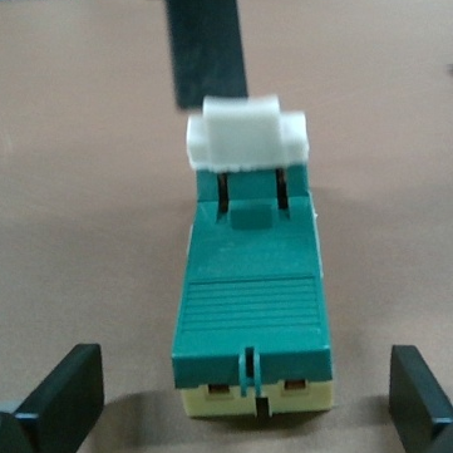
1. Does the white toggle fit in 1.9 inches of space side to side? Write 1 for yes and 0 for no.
1
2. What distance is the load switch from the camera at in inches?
5.8 inches.
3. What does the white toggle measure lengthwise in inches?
1.8 inches.
